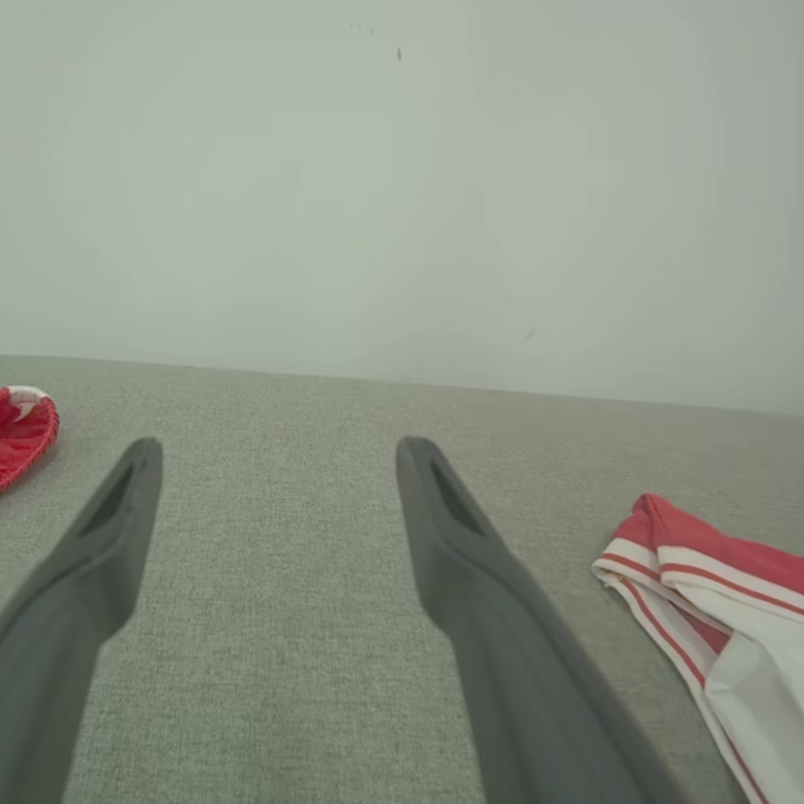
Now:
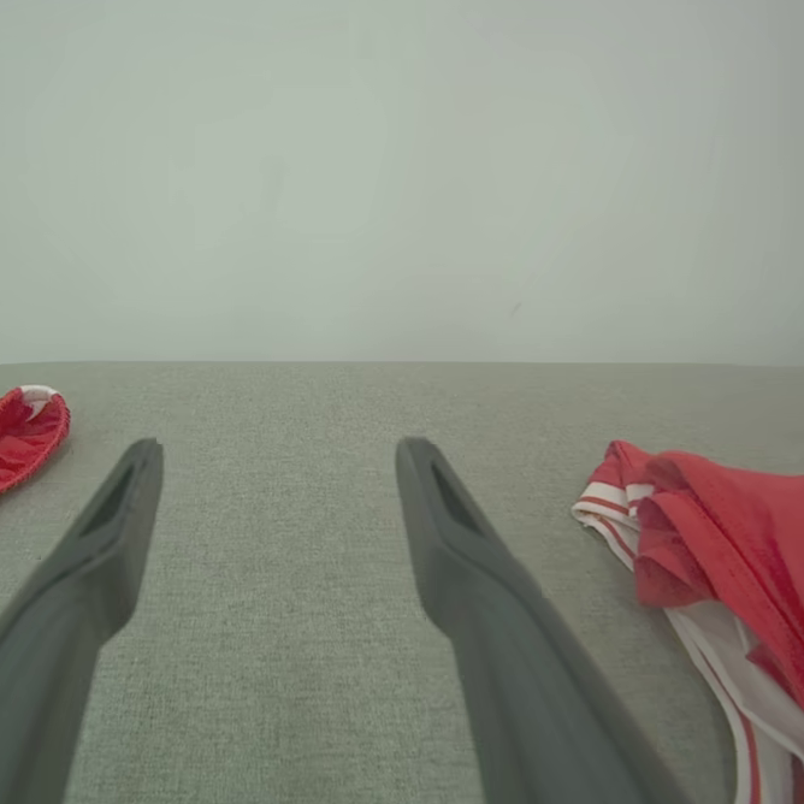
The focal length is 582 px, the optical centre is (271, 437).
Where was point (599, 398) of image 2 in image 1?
[619, 441]
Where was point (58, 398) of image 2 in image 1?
[47, 402]
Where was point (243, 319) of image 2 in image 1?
[251, 326]
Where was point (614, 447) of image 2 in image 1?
[644, 501]
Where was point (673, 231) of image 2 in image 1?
[700, 269]
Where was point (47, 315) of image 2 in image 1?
[48, 307]
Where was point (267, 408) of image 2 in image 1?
[270, 426]
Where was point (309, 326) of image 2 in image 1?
[319, 338]
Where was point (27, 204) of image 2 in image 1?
[35, 190]
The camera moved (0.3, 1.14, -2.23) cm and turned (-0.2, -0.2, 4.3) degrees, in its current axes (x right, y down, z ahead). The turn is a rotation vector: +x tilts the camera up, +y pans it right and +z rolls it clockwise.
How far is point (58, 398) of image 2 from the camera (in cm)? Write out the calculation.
Same point in image 1: (47, 402)
Lens distortion: small
Without the rotation = (47, 402) rotated by (0.2, 0.2, -4.3) degrees = (47, 417)
Disparity in y = 417 − 398 = 19 px
Pixels from centre = 417 − 437 = -20 px
Depth = (focal length × move down − pixels from centre × move ahead) ÷ disparity = (582 × 1.14 − (-20) × (-2.23)) ÷ 19 = (663.48 − 44.6) ÷ 19 = 618.88 ÷ 19 = 32.6 cm
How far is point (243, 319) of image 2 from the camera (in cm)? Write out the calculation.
Same point in image 1: (251, 326)
Lens distortion: small
Without the rotation = (251, 326) rotated by (0.2, 0.2, -4.3) degrees = (245, 326)
Disparity in y = 326 − 319 = 7 px, too small to triangulate
Depth ≈ 63.6 cm
